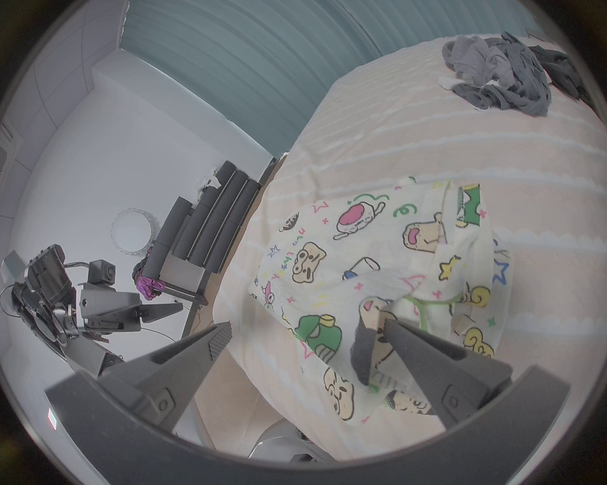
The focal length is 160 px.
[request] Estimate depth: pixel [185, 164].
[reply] around 143 centimetres
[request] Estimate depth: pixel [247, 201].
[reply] around 187 centimetres
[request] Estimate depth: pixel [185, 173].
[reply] around 145 centimetres
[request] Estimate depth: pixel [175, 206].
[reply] around 136 centimetres
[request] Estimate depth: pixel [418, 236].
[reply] around 12 centimetres
